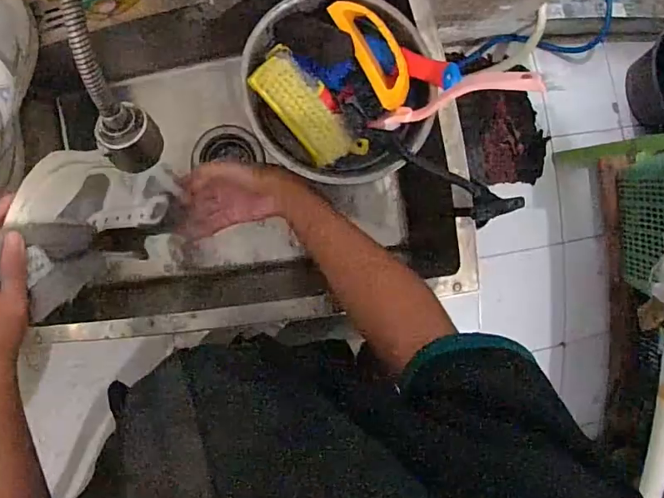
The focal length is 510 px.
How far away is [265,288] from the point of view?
0.841 metres

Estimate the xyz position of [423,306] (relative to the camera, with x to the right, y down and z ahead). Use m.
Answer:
(0.083, 0.049, 0.444)

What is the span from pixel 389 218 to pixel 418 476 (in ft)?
1.649

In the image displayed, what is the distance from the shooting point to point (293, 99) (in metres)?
0.492

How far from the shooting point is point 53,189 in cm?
38.4

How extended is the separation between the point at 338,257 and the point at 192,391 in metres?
0.201

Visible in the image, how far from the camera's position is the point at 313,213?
20.29 inches

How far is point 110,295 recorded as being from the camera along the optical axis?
762mm

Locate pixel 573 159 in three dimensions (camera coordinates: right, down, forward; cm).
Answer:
(71.6, -23.3, 133.8)

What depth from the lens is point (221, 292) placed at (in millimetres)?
812

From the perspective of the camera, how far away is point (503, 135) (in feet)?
4.295

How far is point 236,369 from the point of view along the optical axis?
377mm

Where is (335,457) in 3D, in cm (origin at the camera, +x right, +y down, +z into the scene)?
(1.0, 13.2, 31.4)

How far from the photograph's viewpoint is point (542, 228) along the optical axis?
1.393 m

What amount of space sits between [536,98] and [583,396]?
0.831 metres
